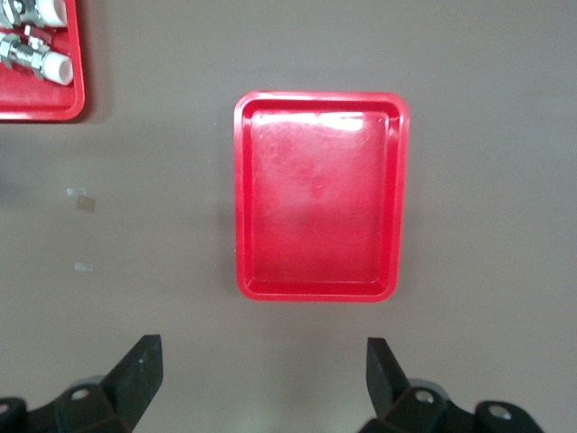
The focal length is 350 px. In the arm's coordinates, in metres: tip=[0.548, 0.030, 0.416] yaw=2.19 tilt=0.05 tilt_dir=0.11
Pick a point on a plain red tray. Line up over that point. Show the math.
Plain red tray: at (321, 155)
Going straight down, the gripper lands at: (288, 212)
Gap right in the picture ≈ 0.054 m
Gap up in the picture ≈ 0.093 m
Picture right, in the arm's axes = (cos(yaw), sin(yaw)) = (cos(2.19), sin(2.19)) = (-0.580, 0.814)
Picture up, in the arm's axes = (-sin(yaw), cos(yaw)) = (-0.814, -0.580)
Move = gap right × picture right + gap up × picture up = 0.054 × (-0.580, 0.814) + 0.093 × (-0.814, -0.580) = (-0.107, -0.010) m
New position = tip + move = (0.548, 0.030) + (-0.107, -0.010) = (0.441, 0.020) m
Distance to move = √((-0.107)² + (-0.010)²) = 0.107 m
Lined up before moving (within 0.02 m)? 0.107 ≥ 0.02, so no
